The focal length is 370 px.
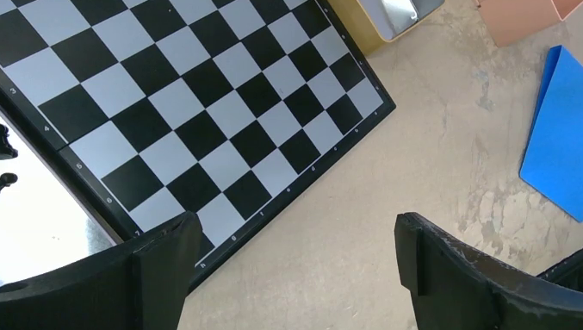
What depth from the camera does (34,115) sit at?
0.881 feet

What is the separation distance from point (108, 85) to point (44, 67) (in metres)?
0.041

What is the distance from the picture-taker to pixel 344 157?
1.248 ft

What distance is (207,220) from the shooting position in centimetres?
30.6

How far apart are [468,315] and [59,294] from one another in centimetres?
8.4

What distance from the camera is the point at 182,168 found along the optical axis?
302mm

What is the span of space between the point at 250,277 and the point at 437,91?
1.009 ft

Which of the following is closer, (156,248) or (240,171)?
(156,248)

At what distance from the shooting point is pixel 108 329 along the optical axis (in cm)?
8.7

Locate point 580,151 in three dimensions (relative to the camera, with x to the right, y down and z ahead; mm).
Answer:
(453, -21, 539)

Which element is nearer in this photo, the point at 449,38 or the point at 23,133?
the point at 23,133

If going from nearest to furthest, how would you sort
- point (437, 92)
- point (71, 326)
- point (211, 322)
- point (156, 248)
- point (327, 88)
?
point (71, 326)
point (156, 248)
point (211, 322)
point (327, 88)
point (437, 92)

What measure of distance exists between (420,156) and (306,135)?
156 millimetres

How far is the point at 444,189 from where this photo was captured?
43.0cm

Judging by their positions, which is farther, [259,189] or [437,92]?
[437,92]

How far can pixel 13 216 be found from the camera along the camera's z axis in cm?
27.0

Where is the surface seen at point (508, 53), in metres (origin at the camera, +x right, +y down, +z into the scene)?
(0.312, -0.160, 0.503)

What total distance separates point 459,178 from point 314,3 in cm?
26.7

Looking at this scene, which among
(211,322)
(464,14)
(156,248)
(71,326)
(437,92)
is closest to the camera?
(71,326)

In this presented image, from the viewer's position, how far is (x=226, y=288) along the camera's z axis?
323 mm

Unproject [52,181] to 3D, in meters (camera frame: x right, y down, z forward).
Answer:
(-0.172, 0.012, 0.280)

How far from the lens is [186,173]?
30.3 centimetres

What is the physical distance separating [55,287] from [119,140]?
0.230 meters
